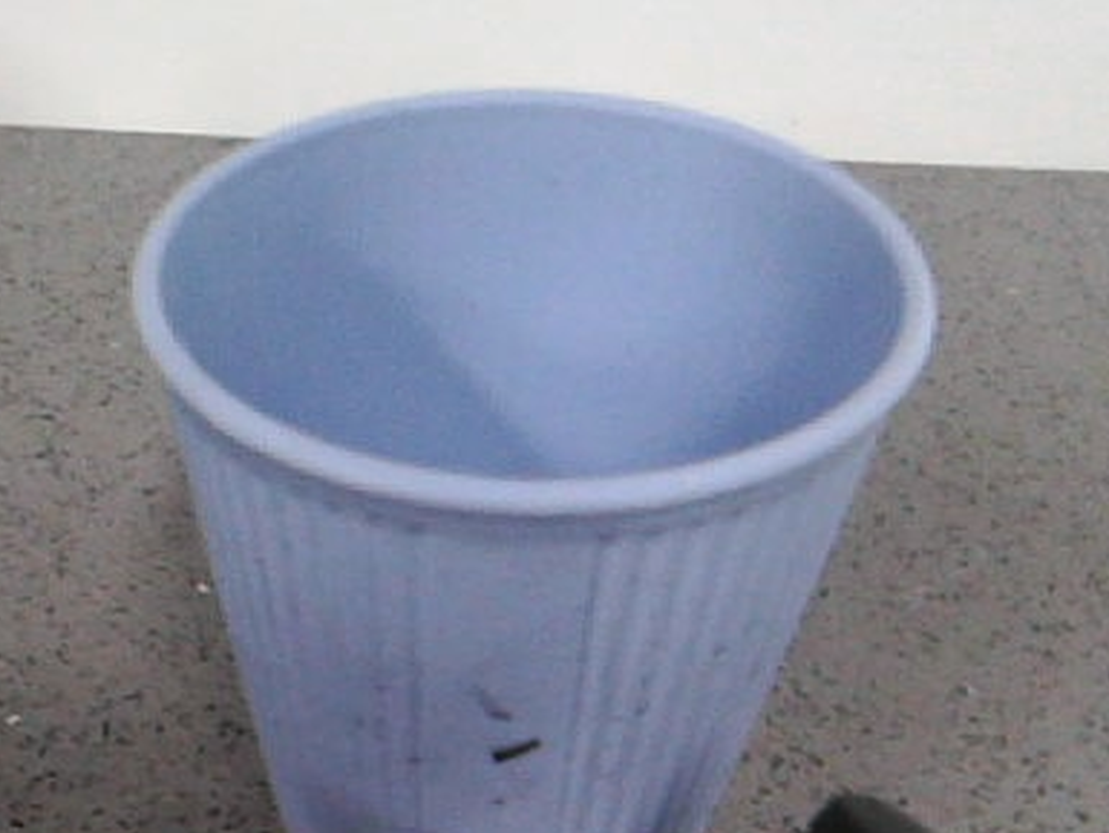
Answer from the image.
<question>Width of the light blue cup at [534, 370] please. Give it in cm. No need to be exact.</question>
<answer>about 7 cm</answer>
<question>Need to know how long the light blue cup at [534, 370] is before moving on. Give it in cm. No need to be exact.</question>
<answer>about 10 cm</answer>
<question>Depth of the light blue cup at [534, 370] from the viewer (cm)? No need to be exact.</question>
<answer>about 19 cm</answer>
